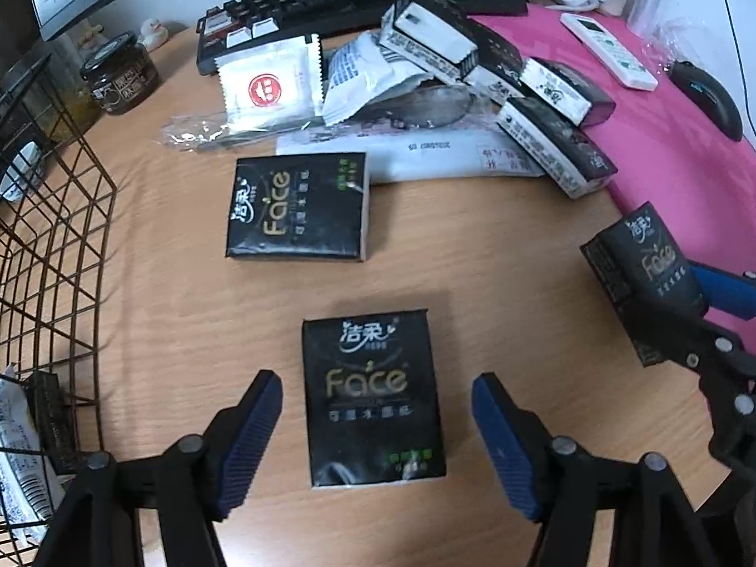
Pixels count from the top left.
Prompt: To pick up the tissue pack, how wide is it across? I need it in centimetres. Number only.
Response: 4.8

